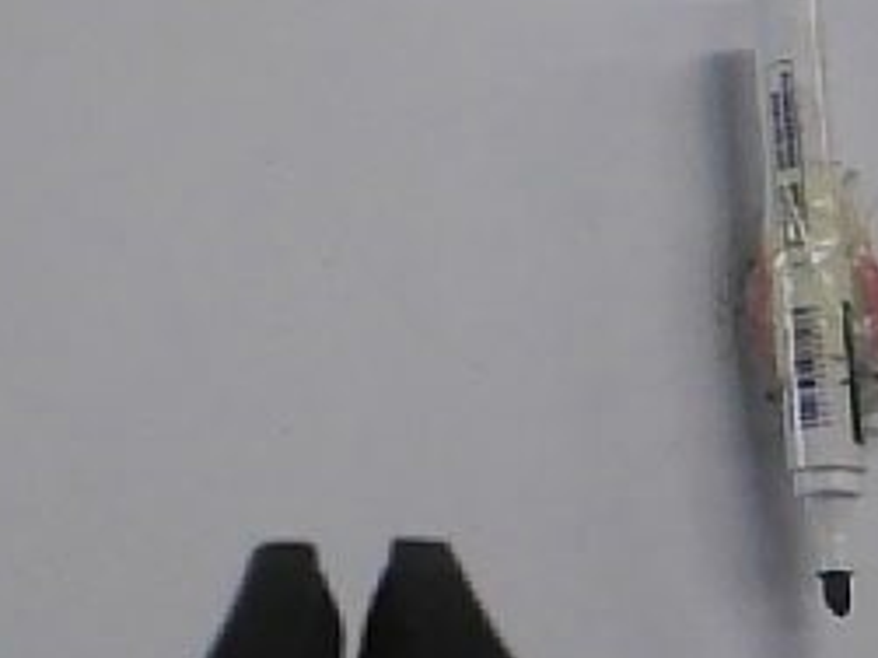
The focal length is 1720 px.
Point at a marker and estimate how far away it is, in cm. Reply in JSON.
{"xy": [820, 278], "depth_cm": 35.7}
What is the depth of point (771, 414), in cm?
34.8
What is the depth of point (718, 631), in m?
0.334
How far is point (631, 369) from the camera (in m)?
0.353
